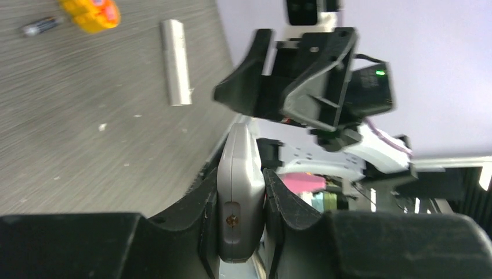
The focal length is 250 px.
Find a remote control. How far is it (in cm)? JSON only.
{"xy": [238, 192], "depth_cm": 10.3}
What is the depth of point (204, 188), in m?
0.10
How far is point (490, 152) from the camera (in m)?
0.76
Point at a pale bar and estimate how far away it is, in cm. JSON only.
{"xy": [175, 61], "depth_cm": 45.0}
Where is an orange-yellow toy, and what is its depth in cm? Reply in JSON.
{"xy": [90, 13], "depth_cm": 28.5}
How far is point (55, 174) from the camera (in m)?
0.26
